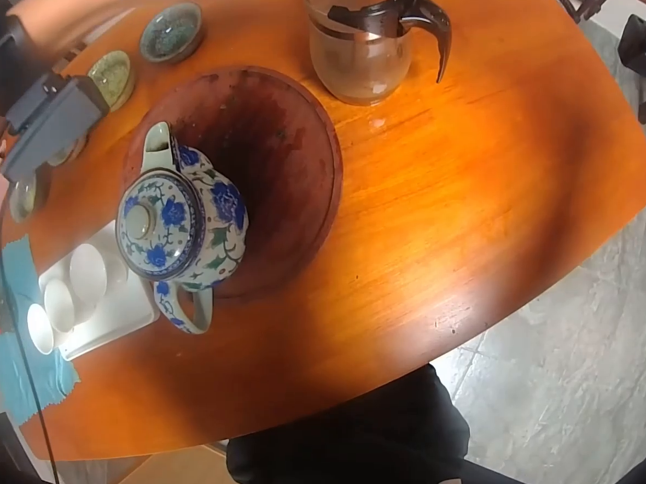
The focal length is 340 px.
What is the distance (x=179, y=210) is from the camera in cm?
22.2

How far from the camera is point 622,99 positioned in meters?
0.269

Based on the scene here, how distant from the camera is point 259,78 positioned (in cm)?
31.5

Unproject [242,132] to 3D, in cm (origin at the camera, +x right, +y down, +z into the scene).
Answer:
(-8.3, -10.9, 32.0)

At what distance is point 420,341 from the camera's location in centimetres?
30.3

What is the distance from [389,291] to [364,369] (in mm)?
82

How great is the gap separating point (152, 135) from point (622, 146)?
1.643 feet

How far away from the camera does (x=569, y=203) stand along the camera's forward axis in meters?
0.285

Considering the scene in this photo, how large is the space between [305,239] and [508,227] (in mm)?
198

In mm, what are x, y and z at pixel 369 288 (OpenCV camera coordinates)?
(43, 44, 312)

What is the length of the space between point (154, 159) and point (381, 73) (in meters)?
0.204

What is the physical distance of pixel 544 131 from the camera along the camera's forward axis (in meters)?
0.289

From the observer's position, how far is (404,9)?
174 mm

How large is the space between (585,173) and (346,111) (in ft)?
0.906

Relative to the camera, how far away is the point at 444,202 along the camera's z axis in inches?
12.03

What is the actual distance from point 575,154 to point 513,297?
0.572ft

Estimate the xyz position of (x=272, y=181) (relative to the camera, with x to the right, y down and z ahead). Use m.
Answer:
(-0.048, -0.057, 0.315)

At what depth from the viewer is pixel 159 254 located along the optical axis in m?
0.222
